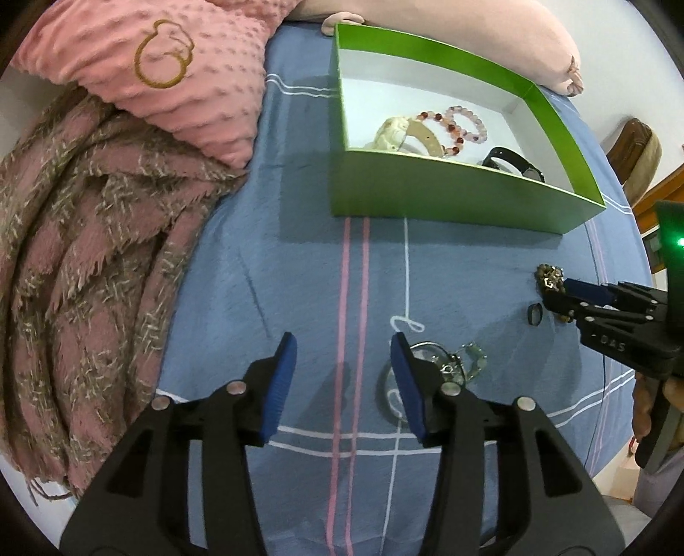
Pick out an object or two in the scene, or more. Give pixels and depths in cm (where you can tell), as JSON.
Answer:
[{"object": "small dark ring", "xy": [534, 314]}, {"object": "pink-brown woven blanket", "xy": [86, 256]}, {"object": "long pink plush cushion", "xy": [513, 38]}, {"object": "box", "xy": [449, 200], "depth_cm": 17.2}, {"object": "blue striped sheet", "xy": [308, 265], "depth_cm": 17.9}, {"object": "pink dotted pillow", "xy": [162, 72]}]

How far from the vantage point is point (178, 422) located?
61mm

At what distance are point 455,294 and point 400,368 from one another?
0.358 feet

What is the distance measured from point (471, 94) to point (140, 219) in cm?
38.3

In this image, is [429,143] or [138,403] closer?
[138,403]

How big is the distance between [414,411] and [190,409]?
7.5 centimetres

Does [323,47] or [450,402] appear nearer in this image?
[450,402]

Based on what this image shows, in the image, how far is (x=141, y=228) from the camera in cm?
12.6

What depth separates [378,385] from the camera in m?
0.161

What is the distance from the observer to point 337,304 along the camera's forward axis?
17.4cm

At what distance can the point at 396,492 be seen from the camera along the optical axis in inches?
5.42

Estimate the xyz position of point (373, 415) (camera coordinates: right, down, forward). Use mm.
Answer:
(21, 94, 155)

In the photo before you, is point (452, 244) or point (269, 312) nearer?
point (269, 312)

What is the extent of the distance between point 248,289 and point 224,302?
0.019 meters

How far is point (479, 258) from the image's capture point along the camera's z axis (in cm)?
19.9

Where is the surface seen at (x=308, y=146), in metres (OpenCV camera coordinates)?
(-0.029, -0.110, 0.209)

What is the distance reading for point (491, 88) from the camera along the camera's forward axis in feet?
0.795

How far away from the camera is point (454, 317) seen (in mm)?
182
